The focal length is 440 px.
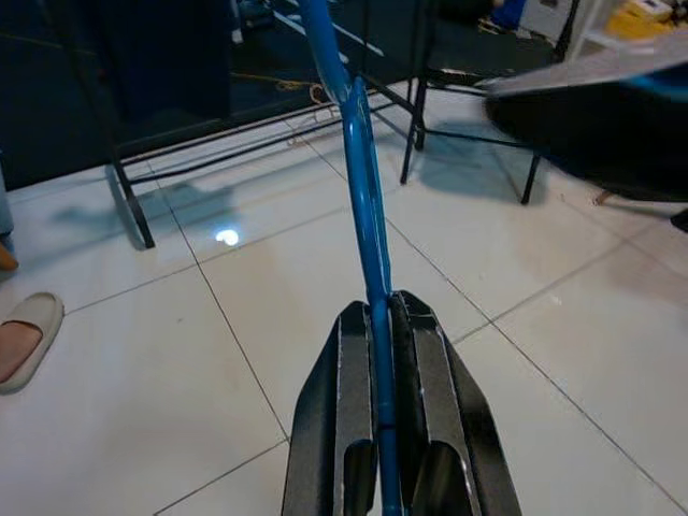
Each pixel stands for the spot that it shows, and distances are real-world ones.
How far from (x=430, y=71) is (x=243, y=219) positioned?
65.7cm

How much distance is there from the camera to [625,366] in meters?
0.97

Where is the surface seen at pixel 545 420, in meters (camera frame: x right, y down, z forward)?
(0.395, 0.331, 0.881)

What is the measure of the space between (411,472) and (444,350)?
0.072 feet

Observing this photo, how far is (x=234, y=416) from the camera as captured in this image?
856 millimetres

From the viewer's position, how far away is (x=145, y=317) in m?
1.00

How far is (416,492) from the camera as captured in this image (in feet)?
0.23

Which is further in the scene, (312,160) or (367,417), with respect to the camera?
(312,160)

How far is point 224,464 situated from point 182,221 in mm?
686

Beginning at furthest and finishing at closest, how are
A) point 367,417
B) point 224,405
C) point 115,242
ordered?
point 115,242 > point 224,405 > point 367,417

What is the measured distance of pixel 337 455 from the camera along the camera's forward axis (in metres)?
0.06

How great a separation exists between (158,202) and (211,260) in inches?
12.01

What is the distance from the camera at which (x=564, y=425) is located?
87.8 cm

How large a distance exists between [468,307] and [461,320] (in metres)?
0.04

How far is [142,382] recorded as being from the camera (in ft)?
2.94

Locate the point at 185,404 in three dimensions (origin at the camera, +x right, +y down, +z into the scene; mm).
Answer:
(-324, 294, 868)

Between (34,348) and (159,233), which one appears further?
(159,233)

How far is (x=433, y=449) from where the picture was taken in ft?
0.22

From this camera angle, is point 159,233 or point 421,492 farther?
point 159,233

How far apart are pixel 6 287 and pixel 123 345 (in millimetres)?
364

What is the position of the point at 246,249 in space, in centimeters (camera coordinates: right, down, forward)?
(-26.9, -1.6, 115.8)

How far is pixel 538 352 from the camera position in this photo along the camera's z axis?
3.232 feet

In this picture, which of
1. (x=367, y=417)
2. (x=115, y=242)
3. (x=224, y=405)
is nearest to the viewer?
(x=367, y=417)
